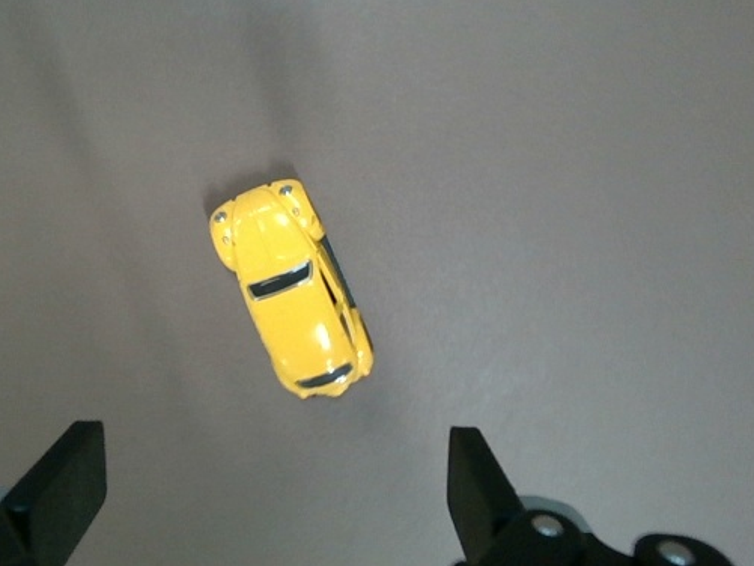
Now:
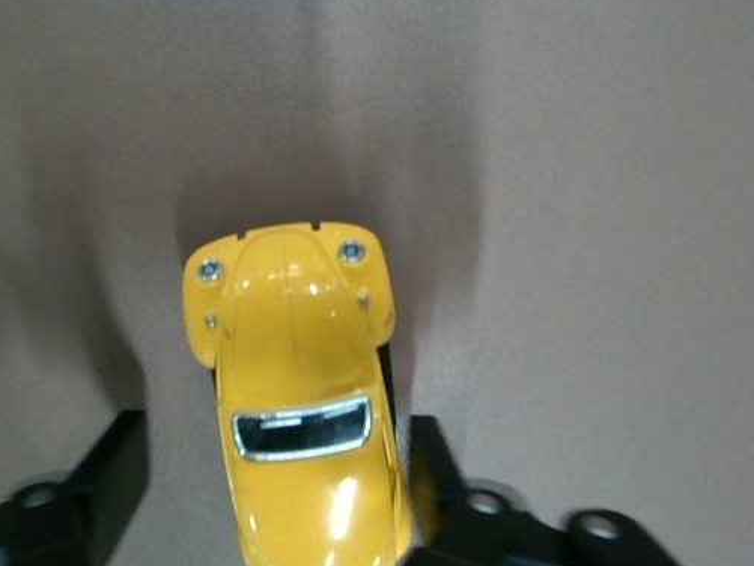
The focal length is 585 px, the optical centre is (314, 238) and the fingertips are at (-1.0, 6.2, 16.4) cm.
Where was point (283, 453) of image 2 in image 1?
[273, 293]
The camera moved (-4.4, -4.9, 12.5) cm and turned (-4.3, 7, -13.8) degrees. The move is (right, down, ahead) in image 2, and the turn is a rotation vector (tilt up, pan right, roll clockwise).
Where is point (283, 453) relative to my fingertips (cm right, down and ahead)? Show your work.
In image 1: (273, 293)
Lens distortion: small
Corrected for the turn = (273, 293) rotated by (4.3, -7, 13.8) degrees = (194, 230)
Disparity in y = 230 - 453 = -223 px
Pixels from centre = 230 - 238 = -8 px
Depth = (focal length * move down - pixels from centre * move ahead) / disparity = (585 * (-4.9) - (-8) * 12.5) / (-223) = (-2866.5 - (-100)) / (-223) = -2766.5 / (-223) = 12.4 cm
Right of the camera = (x - centre x) * depth / focal length = (283 - 314) * 12.4 / 585 = -0.7 cm
Down from the camera = (y - centre y) * depth / focal length = (453 - 238) * 12.4 / 585 = 4.6 cm
From the fingertips = (right, down, depth) - fingertips = (-0.7, 4.6, 12.4) - (-1.0, 6.2, 16.4) = (0.3, -1.6, -4.0) cm
Between the fingers? no
